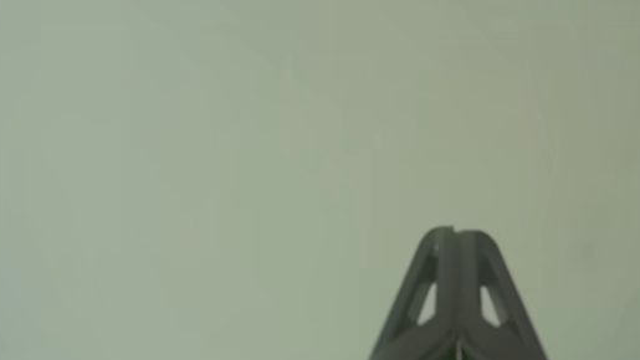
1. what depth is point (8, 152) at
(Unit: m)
0.859 m or so.
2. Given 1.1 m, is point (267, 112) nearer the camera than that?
yes
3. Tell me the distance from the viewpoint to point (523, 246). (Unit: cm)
86.3 cm, roughly.
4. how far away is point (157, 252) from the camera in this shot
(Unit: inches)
About 36.4 in from the camera.
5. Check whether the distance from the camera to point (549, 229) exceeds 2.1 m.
no
